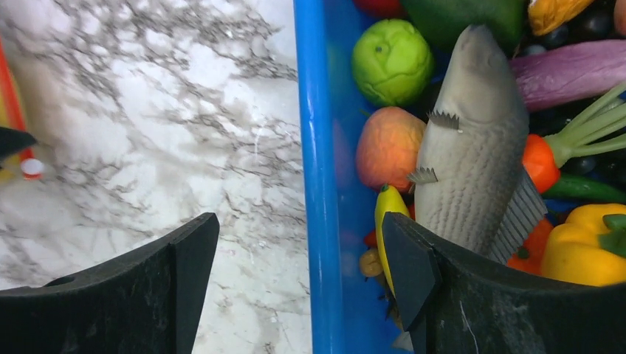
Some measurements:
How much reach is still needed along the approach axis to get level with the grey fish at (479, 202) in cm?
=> 2.8 centimetres in the pointing direction.
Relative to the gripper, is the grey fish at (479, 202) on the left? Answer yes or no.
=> no
